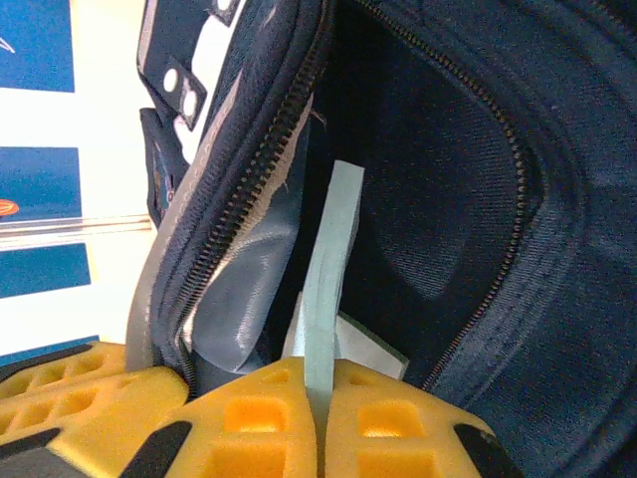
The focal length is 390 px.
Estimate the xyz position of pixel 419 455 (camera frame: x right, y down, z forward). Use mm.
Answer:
(16, 33, 58)

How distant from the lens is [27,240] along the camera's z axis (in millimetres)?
790

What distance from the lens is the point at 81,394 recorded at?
128 millimetres

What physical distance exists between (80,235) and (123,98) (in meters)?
0.404

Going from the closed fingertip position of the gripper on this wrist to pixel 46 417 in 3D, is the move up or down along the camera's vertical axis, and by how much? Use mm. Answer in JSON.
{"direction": "down", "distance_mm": 23}

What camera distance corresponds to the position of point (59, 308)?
0.773 m

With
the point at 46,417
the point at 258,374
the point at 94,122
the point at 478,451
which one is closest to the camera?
the point at 478,451

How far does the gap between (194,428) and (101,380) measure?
9.2 centimetres

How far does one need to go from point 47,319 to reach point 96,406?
788mm

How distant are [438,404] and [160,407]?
0.100 meters

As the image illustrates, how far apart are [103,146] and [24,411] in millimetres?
637

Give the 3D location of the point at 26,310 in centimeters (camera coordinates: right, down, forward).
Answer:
(-55.9, 14.1, 74.7)

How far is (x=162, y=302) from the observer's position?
11.8 cm

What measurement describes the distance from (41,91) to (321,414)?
0.627 meters

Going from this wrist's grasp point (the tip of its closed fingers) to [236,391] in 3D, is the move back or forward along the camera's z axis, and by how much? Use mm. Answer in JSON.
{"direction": "back", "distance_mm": 21}

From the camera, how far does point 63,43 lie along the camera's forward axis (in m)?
0.469

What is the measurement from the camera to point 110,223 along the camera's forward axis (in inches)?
34.42

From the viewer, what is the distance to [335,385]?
7.6 centimetres

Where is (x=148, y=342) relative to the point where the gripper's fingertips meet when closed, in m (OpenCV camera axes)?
(-0.058, 0.001, 0.038)

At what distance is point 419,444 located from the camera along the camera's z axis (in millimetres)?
58

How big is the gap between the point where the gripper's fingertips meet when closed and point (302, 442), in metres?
0.036

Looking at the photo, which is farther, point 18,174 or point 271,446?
point 18,174

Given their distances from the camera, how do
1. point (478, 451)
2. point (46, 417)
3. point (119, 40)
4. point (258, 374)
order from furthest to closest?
point (119, 40), point (46, 417), point (258, 374), point (478, 451)

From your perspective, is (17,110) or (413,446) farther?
(17,110)

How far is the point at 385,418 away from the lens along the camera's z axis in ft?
0.234

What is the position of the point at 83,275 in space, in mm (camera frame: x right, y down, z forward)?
(-490, 80, 817)
